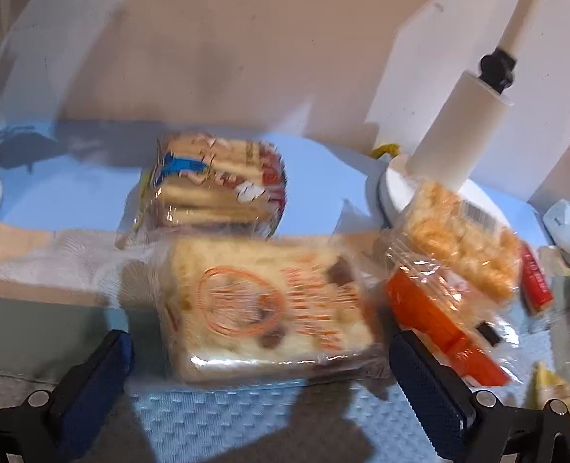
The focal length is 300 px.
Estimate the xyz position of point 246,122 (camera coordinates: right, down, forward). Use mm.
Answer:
(-30, -89, 234)

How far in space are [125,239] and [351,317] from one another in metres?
0.113

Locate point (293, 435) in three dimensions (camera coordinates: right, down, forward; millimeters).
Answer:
(5, 76, 95)

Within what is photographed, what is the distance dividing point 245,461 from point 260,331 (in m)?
0.052

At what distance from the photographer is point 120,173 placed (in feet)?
0.564

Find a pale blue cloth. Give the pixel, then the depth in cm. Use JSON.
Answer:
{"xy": [236, 420], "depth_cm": 9.4}

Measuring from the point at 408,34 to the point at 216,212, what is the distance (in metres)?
0.199

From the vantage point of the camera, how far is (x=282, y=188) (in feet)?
0.498

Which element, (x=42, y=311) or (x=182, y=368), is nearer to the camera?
(x=182, y=368)

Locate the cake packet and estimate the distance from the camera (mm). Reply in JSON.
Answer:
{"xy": [263, 304], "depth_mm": 93}

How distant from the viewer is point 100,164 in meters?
0.173

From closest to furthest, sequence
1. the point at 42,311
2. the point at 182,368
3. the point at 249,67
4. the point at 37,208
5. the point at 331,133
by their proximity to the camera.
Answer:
the point at 182,368 < the point at 42,311 < the point at 37,208 < the point at 249,67 < the point at 331,133

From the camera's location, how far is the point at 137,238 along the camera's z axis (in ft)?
0.458

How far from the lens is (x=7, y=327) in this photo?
0.271 ft

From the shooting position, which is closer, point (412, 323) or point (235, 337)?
point (235, 337)

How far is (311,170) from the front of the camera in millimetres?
220

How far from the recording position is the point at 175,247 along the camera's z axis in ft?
0.341

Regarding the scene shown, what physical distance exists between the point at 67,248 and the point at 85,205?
3.5 centimetres

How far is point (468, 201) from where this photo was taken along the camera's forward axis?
14.9cm

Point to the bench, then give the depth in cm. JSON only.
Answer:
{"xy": [44, 198], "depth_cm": 14.2}
